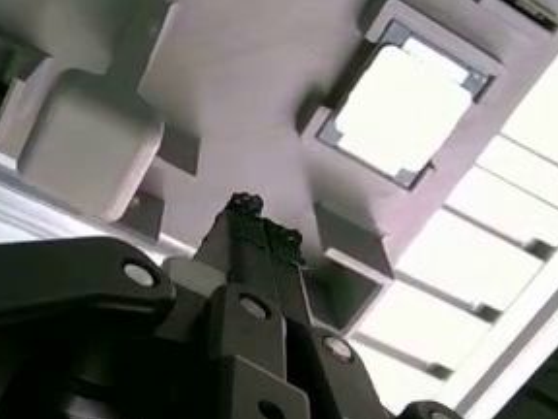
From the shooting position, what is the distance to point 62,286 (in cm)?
10.0

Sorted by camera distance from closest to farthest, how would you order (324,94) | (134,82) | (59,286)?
(59,286) < (134,82) < (324,94)

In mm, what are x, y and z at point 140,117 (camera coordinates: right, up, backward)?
(-34, 22, -187)

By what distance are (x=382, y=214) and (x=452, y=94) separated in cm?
6.4

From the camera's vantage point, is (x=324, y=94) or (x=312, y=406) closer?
(x=312, y=406)

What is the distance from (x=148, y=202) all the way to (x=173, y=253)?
0.030 m

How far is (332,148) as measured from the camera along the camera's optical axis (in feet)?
1.065

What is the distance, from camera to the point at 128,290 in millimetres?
110

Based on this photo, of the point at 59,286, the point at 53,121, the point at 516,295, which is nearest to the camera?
the point at 59,286

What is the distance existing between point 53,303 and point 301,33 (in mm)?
239

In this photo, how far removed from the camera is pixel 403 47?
30.9cm

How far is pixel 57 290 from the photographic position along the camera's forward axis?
99mm

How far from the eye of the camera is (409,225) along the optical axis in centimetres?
35.9

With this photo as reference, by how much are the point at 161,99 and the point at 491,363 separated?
0.214 metres

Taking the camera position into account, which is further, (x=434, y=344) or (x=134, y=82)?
(x=434, y=344)

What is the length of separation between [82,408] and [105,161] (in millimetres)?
93

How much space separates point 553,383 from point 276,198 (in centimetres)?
117.9

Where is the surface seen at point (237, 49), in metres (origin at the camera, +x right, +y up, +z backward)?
(-0.017, 0.063, -0.319)

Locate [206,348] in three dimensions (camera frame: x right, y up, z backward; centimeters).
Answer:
(-1.0, -1.9, -10.6)

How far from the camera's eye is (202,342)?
111mm

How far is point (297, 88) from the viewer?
32.7 centimetres

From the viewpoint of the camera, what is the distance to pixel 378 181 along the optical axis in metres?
0.348

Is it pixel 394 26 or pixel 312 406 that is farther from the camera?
pixel 394 26
